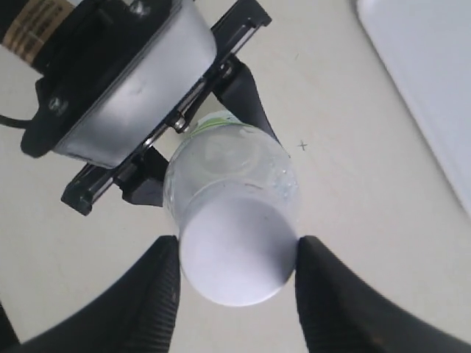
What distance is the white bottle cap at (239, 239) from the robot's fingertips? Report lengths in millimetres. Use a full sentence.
The gap between the jaw tips and the white bottle cap at (239, 239) is about 9 millimetres.

